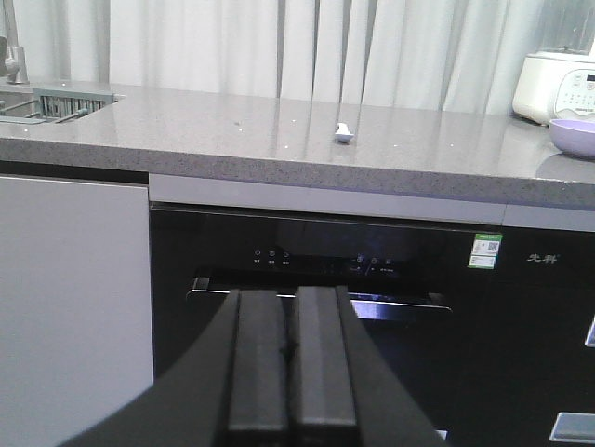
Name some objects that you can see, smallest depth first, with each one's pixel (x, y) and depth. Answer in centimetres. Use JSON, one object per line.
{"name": "black oven", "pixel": [415, 287], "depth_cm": 81.8}
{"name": "purple bowl", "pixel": [575, 138], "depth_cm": 86.2}
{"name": "small white object", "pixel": [342, 134], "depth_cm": 86.3}
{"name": "white rice cooker", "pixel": [550, 86], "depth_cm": 115.2}

